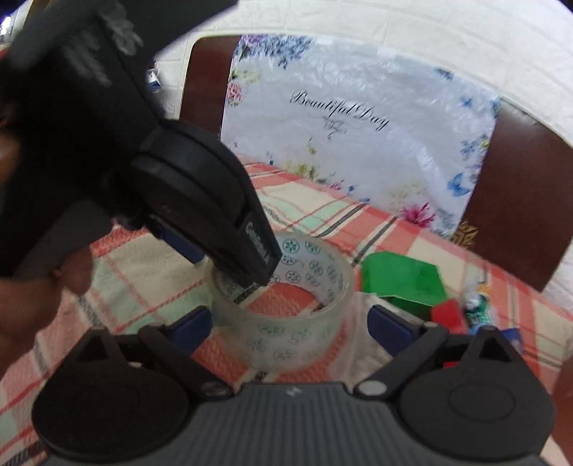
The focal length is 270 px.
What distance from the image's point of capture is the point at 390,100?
1.022ft

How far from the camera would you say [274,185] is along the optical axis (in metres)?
0.34

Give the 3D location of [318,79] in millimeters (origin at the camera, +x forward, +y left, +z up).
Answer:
(348, -38, 259)

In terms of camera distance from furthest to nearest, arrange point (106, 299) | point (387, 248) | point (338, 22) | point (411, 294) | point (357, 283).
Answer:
point (338, 22), point (387, 248), point (357, 283), point (411, 294), point (106, 299)

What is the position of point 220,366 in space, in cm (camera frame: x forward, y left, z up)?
(13.2, 4.0, -6.4)

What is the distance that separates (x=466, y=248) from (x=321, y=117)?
295 millimetres

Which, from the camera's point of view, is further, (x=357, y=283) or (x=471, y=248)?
(x=471, y=248)

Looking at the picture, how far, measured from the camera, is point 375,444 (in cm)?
3.8

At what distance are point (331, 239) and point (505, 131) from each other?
286mm

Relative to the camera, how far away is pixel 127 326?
133mm

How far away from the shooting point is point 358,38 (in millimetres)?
305

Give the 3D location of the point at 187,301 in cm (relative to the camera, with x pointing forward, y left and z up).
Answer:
(16.3, 6.9, -3.5)

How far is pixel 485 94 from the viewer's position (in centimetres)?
23.9

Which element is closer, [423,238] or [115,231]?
[115,231]

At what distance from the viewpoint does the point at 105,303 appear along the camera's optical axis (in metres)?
0.14

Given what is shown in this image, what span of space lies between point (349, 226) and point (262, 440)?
0.886 ft

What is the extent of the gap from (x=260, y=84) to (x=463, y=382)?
1.567ft

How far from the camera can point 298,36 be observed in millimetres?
333

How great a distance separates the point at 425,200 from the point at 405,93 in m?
0.16

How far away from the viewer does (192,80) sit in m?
0.47

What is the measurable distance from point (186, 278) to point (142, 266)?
0.125ft

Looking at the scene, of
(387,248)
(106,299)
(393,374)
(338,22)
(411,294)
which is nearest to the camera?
(393,374)

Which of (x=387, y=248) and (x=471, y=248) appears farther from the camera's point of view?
(x=471, y=248)
